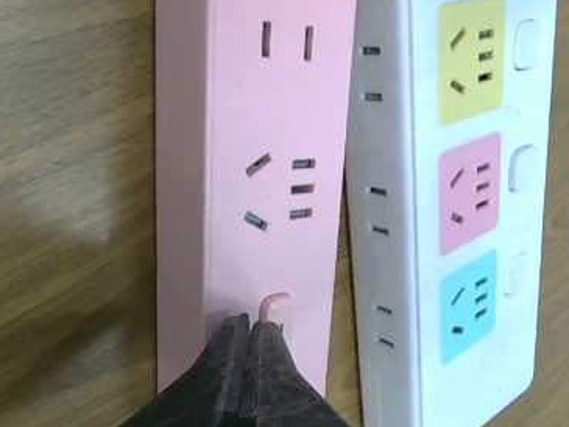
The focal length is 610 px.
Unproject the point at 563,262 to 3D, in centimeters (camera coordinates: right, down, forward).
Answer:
(14.8, 2.6, 32.3)

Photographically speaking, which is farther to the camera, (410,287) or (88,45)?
(410,287)

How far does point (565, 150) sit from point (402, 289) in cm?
15.3

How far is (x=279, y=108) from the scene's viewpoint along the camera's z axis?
0.480 ft

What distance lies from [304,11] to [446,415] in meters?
0.152

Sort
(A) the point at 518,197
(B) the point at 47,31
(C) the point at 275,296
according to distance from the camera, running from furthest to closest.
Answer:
(A) the point at 518,197 > (C) the point at 275,296 > (B) the point at 47,31

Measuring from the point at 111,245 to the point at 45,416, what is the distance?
0.047 meters

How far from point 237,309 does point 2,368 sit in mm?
58

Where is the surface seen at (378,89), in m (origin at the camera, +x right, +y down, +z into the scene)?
(0.026, -0.035, 0.176)

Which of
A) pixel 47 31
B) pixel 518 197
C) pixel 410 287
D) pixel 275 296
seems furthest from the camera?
pixel 518 197

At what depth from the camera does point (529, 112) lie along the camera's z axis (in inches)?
8.42

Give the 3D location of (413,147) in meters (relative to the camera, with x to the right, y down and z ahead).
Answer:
(0.037, -0.019, 0.178)

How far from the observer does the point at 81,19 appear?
0.458ft

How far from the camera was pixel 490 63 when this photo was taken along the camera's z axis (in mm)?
193

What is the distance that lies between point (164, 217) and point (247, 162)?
0.090 feet

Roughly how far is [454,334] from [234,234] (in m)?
0.104

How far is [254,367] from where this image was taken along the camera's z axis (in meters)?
0.109

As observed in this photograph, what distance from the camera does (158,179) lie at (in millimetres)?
155

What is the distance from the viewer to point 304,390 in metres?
0.097

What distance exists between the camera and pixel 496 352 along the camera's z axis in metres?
0.233

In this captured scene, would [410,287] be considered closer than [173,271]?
No

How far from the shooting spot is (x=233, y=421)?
3.34 inches

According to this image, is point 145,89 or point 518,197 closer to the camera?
point 145,89
